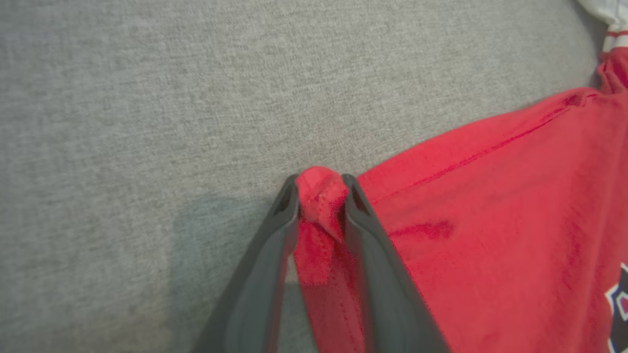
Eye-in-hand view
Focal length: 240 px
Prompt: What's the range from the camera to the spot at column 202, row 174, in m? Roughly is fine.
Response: Around 0.08 meters.

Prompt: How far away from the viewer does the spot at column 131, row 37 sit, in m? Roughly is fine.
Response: Roughly 0.09 meters.

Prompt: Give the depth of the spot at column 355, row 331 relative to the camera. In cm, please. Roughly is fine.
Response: Estimated at 8 centimeters.

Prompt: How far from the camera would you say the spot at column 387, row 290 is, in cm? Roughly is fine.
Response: Depth: 6 centimeters.

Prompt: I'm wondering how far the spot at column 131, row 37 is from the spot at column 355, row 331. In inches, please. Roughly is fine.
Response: Looks like 5 inches.

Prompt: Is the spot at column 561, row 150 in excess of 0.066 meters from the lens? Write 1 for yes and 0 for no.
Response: 1

